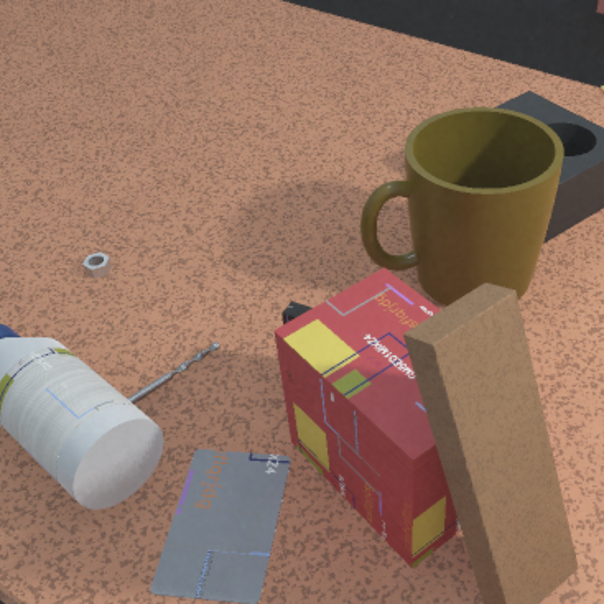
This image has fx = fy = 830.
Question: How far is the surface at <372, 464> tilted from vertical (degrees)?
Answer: 0 deg

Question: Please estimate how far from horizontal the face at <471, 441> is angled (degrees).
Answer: 68 deg

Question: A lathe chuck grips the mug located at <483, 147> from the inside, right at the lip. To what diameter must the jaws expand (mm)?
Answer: 83 millimeters

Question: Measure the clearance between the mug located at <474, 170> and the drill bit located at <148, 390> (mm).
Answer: 107 millimeters

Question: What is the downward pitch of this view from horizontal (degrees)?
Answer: 43 deg

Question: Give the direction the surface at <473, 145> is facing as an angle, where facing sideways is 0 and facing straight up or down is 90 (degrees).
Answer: 3 deg

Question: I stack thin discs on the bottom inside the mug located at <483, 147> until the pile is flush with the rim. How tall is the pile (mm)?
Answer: 94 millimeters

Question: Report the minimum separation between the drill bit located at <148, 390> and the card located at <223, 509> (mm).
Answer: 53 millimeters

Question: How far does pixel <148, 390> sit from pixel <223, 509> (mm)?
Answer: 96 millimeters

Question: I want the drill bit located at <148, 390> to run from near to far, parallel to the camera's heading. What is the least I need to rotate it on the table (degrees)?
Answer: 54 deg

